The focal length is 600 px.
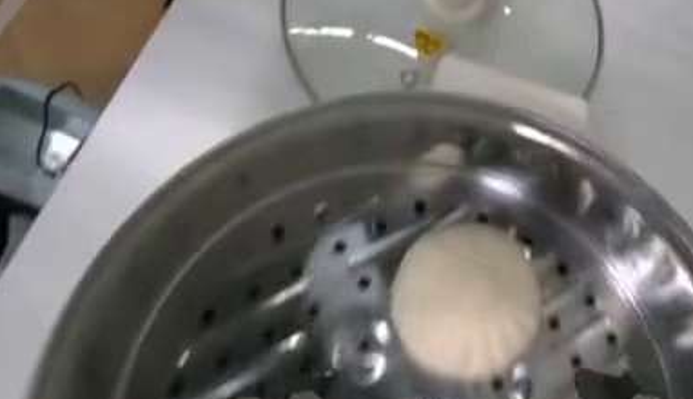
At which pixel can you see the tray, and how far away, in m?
(213, 376), 0.298 m

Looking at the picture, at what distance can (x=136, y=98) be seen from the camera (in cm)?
51.7

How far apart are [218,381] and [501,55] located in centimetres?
37.1

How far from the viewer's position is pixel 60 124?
1.136 meters

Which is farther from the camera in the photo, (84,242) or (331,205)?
(84,242)

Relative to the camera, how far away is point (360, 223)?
31.9 cm

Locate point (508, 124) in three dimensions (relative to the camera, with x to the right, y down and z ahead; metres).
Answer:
(0.074, -0.034, 0.268)

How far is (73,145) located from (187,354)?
3.088ft

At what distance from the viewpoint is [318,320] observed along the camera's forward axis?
30.6cm

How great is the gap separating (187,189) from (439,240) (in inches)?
4.45

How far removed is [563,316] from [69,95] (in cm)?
104.2

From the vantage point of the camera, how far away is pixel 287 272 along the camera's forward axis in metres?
0.313

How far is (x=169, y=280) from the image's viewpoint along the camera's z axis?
0.966 feet

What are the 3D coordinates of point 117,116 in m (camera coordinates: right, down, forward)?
(-0.178, -0.064, 0.511)

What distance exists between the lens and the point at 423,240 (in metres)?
0.289

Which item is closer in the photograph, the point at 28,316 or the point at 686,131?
the point at 28,316

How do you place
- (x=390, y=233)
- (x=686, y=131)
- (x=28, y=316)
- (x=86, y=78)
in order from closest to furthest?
(x=390, y=233)
(x=28, y=316)
(x=686, y=131)
(x=86, y=78)

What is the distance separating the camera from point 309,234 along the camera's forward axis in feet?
1.044
